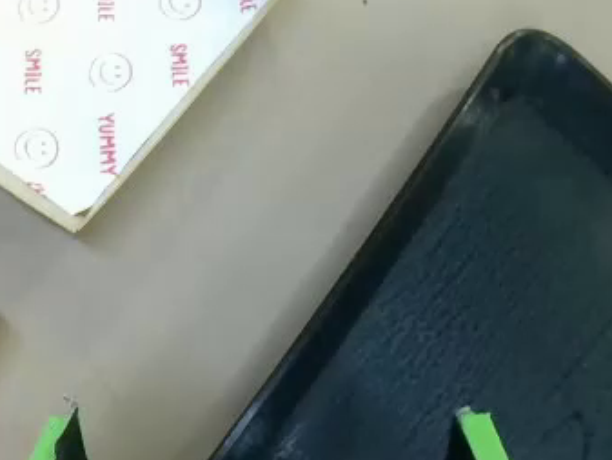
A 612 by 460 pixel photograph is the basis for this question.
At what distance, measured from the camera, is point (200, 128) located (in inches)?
10.35

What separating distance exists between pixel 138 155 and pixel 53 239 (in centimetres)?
4.7

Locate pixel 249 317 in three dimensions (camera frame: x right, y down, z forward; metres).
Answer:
(-0.022, 0.034, 0.252)

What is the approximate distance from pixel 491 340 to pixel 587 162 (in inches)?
3.99

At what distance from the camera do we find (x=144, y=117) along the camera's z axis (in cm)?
25.8

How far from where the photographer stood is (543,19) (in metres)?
0.312

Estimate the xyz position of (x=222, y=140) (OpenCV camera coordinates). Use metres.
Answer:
(-0.034, -0.036, 0.263)

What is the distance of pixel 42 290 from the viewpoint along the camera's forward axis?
9.36 inches

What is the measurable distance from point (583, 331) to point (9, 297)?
0.244m

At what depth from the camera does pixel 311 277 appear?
26.0 cm

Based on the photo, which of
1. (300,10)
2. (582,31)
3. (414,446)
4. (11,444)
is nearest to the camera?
(11,444)

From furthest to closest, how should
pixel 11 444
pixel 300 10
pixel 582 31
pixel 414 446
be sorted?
pixel 582 31 → pixel 300 10 → pixel 414 446 → pixel 11 444

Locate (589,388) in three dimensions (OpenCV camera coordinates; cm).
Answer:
(12.8, 7.0, 27.2)

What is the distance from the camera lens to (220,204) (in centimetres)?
25.8

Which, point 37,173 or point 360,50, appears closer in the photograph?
point 37,173

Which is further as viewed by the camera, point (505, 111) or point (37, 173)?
point (505, 111)

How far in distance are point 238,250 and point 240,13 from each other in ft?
0.341

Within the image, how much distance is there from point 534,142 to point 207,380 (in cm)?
17.9

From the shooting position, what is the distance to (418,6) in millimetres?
296

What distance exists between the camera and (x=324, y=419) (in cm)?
24.4

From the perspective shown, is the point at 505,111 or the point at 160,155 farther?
the point at 505,111

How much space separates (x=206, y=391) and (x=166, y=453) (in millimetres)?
28

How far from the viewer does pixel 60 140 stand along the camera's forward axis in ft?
0.817
